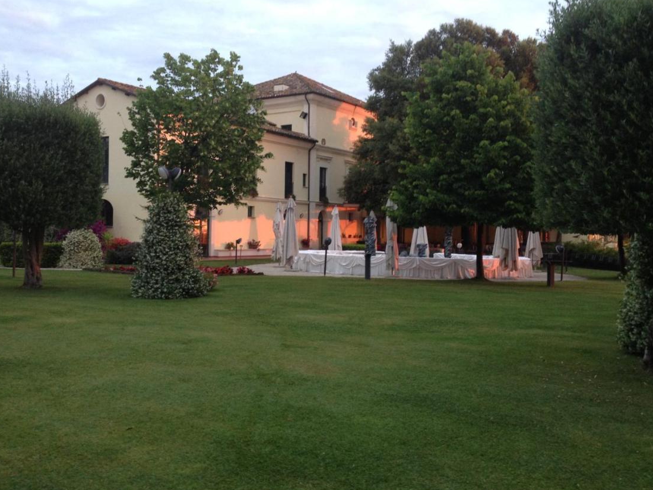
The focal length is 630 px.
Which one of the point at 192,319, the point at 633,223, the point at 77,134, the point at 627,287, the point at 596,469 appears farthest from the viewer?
the point at 77,134

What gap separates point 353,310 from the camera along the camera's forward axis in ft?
40.1

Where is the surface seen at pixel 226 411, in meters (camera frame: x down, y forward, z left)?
(1.38, 5.29, 0.83)

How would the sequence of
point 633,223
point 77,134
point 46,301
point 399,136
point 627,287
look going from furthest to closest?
1. point 399,136
2. point 77,134
3. point 46,301
4. point 627,287
5. point 633,223

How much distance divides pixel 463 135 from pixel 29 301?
13099mm

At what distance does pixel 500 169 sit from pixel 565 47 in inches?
518

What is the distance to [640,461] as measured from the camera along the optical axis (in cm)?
446

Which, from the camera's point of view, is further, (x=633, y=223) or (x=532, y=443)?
(x=633, y=223)

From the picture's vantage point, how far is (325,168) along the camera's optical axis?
45.8m

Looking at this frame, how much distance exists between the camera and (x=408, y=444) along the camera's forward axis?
15.1 ft

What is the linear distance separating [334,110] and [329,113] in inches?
26.9

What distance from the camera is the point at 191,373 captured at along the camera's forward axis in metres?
6.58

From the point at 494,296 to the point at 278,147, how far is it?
27488mm

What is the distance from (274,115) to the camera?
45603 mm

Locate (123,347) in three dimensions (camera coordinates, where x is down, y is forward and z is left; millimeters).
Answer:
(1275, 7851, 2519)

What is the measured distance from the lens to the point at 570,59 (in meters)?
6.33

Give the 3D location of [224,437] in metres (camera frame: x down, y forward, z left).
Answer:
(1.40, 4.65, 0.75)

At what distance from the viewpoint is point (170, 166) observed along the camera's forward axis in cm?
2516

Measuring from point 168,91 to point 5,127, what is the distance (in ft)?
40.9

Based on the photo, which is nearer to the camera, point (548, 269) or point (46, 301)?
point (46, 301)

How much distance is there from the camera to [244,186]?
89.9 ft

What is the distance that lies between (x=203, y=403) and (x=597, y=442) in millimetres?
3182

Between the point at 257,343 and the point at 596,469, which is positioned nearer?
the point at 596,469
